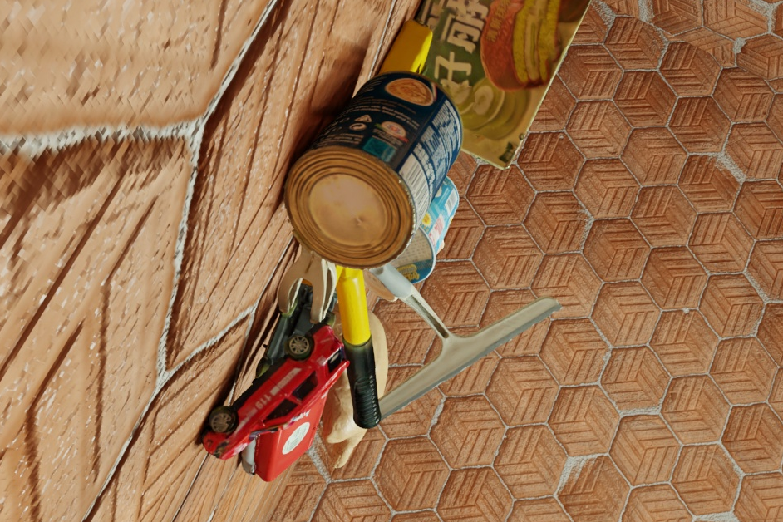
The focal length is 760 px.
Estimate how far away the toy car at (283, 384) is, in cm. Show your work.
Edge pixels: (210, 453), (342, 343)
Physical size ≈ 12.1 cm
Size in pixels = √((342 − 210)² + (453 − 343)²) = 172 px
Depth = focal length × physical size ÷ size in pixels = 760 × 12.1 ÷ 172 = 53.5 cm
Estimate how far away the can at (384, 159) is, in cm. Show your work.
Edge pixels: (424, 77), (321, 257)
Physical size ≈ 12.0 cm
Size in pixels = √((424 − 321)² + (257 − 77)²) = 207 px
Depth = focal length × physical size ÷ size in pixels = 760 × 12.0 ÷ 207 = 44.1 cm
